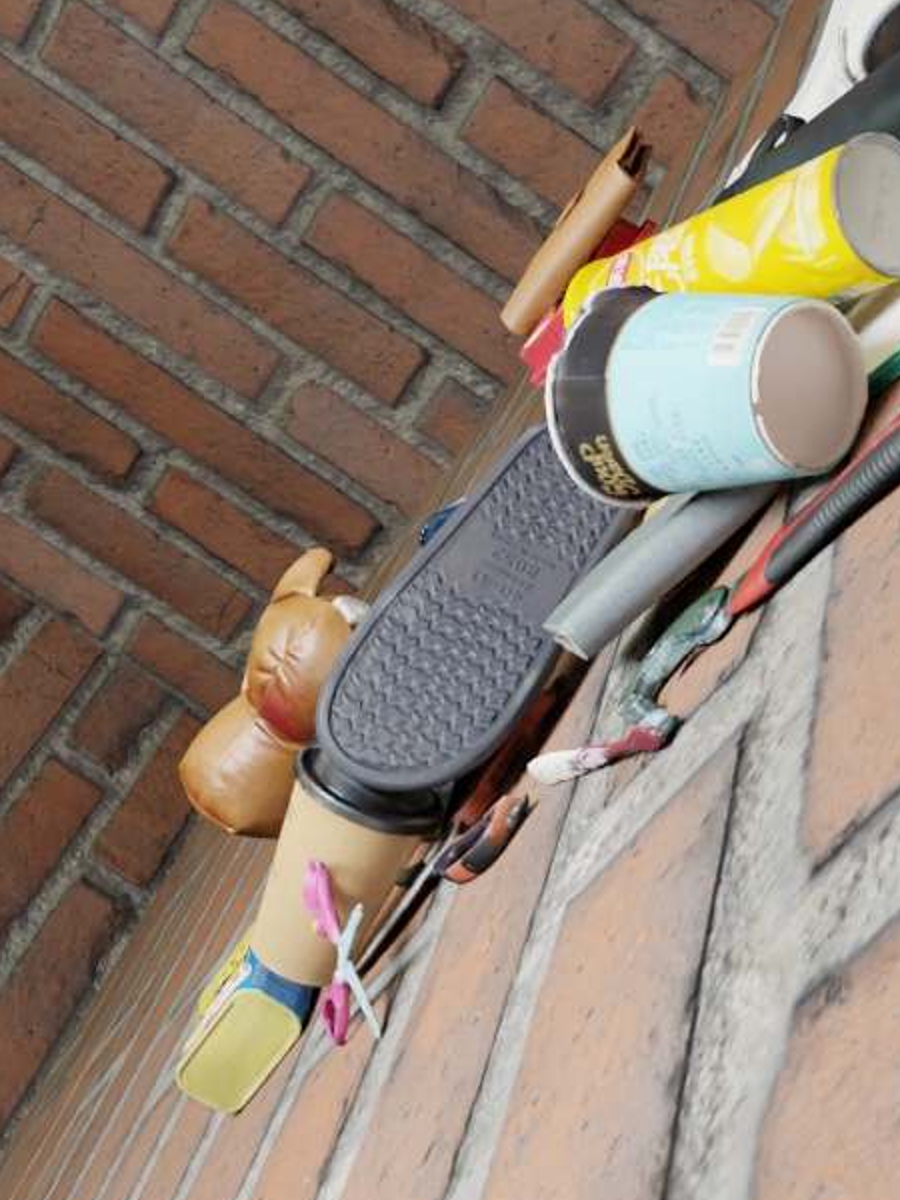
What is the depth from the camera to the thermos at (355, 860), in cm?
109.2
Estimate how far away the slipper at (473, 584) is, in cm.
108.6
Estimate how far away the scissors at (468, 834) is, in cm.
105.7
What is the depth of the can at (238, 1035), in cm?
120.6
